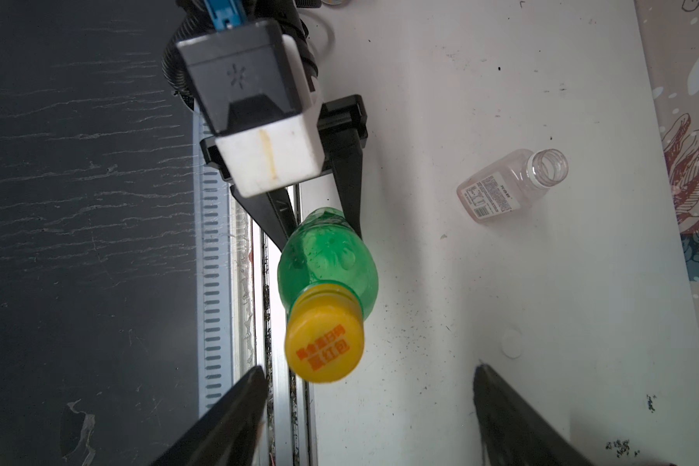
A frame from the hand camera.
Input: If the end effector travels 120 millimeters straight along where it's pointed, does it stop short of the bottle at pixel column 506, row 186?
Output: yes
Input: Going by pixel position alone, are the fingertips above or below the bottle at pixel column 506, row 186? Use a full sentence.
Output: In the picture, the fingertips are below the bottle at pixel column 506, row 186.
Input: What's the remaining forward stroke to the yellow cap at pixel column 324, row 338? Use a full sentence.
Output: Along the gripper's pointing direction, the yellow cap at pixel column 324, row 338 lies ahead of the fingertips by 0.5 centimeters.
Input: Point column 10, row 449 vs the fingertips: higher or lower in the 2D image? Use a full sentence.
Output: In the 2D image, point column 10, row 449 appears lower than the fingertips.
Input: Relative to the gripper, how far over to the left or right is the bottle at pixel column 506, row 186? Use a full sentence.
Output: The left/right gap between the gripper fingers and the bottle at pixel column 506, row 186 measures 16.5 centimeters right.
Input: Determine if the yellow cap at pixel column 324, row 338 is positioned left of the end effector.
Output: yes
